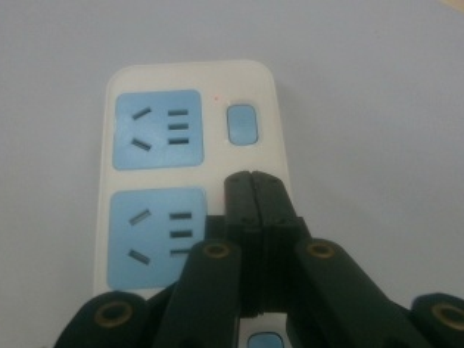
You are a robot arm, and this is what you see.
Q1. From where this photo was taken, how far away is the blue rocker switch?
A1. The estimated depth of the blue rocker switch from the camera is 0.13 m.

Q2. So how far is the strip @ (x=190, y=148) from the blue rocker switch @ (x=242, y=124)?
A2. The strip and the blue rocker switch are 0.02 m apart.

Q3. Not the length, the width: how wide is the blue rocker switch?
A3. Edge to edge, the blue rocker switch spans 0.01 m.

